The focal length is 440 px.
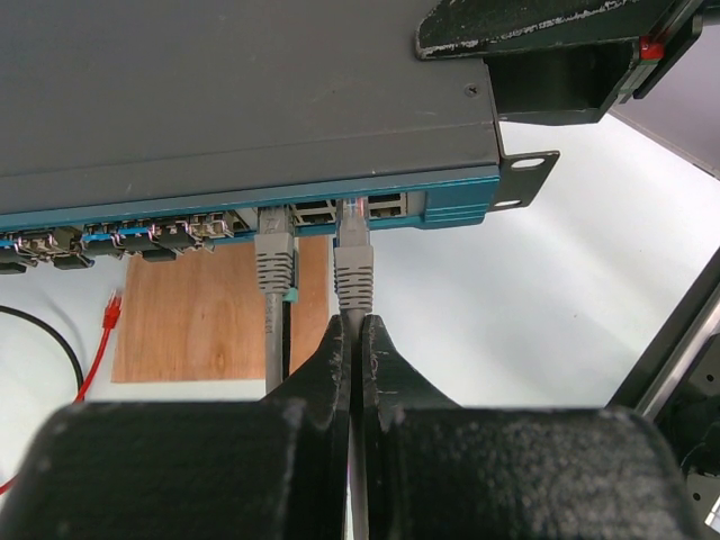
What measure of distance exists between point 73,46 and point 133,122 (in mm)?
51

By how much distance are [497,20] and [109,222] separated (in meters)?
0.161

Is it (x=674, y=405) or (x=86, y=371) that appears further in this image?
(x=86, y=371)

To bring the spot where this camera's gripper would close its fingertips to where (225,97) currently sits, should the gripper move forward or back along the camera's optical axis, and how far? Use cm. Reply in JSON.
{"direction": "forward", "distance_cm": 2.0}

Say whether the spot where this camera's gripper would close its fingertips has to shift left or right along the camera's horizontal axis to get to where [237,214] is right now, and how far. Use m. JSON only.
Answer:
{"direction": "left", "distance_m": 0.048}

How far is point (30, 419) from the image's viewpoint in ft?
1.454

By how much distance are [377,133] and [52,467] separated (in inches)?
5.73

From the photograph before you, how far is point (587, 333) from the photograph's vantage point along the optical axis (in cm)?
44.1

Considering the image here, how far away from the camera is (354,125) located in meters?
0.161

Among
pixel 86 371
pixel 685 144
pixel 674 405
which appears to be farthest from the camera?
pixel 685 144

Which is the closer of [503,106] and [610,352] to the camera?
[503,106]

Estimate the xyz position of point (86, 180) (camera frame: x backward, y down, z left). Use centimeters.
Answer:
(-16.3, -3.5, 10.4)

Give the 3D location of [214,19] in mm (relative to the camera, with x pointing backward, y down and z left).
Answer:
(-182, -106, 62)

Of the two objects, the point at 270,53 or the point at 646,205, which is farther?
the point at 646,205

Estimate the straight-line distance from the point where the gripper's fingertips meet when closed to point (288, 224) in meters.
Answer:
0.050

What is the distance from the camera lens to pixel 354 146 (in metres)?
0.158

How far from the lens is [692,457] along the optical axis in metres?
0.343

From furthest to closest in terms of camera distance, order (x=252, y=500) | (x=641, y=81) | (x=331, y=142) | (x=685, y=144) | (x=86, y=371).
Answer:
(x=685, y=144) > (x=86, y=371) > (x=641, y=81) > (x=331, y=142) > (x=252, y=500)

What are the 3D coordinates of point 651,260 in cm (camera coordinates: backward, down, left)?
(-45.9, -1.4, -30.4)

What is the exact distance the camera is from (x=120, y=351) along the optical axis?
45.0 cm

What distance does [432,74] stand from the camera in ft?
0.541

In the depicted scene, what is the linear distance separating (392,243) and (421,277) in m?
0.049

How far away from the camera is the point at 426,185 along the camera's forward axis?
0.154 metres

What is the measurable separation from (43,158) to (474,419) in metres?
0.196

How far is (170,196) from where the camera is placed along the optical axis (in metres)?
0.159

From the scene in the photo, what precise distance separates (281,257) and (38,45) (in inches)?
5.63

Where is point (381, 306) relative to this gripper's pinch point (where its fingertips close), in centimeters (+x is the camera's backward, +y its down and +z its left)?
(-30.9, 1.7, -2.1)
